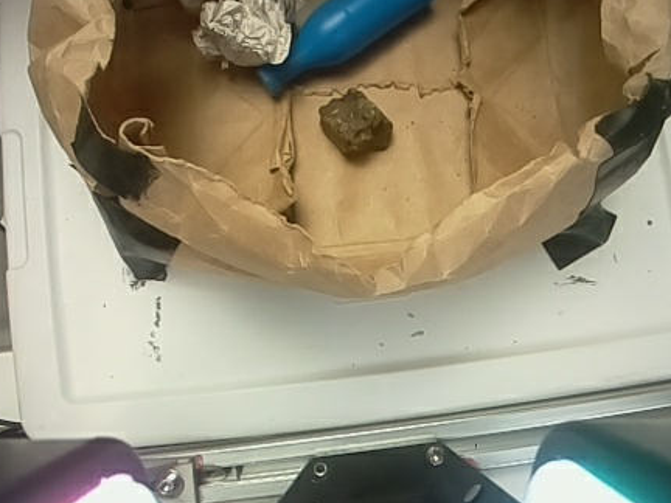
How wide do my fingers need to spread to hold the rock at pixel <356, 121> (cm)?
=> 4.0 cm
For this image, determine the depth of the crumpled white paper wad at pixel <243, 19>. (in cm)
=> 25.1 cm
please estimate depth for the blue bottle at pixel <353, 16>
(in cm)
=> 27.3 cm
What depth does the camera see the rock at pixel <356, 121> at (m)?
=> 0.277 m
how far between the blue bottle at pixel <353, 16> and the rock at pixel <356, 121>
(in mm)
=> 57 mm
